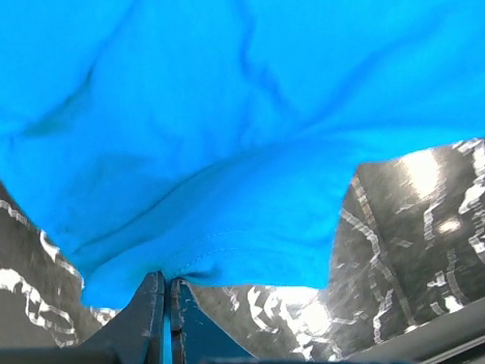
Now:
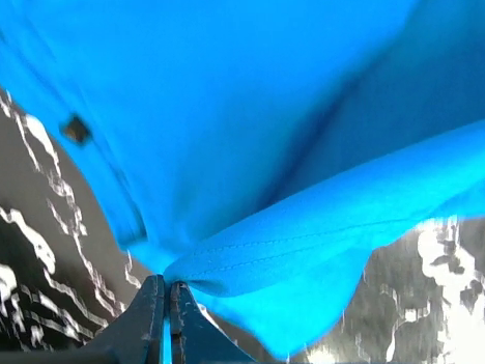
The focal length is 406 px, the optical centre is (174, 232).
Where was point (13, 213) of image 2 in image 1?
out of view
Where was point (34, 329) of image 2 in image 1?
out of view
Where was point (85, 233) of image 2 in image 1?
out of view
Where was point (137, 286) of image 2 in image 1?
out of view
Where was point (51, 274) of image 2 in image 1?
out of view
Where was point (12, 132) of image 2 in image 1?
out of view
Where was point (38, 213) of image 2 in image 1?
out of view
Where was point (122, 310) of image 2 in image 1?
out of view
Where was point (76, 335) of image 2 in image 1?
out of view
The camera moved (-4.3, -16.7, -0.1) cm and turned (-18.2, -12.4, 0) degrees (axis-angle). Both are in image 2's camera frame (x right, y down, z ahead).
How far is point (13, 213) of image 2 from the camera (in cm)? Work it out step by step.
Same point in image 1: out of view, so can't triangulate
Estimated depth: about 29.6 cm
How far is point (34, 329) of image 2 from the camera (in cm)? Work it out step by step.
Same point in image 1: out of view, so can't triangulate
Estimated depth: about 34.8 cm
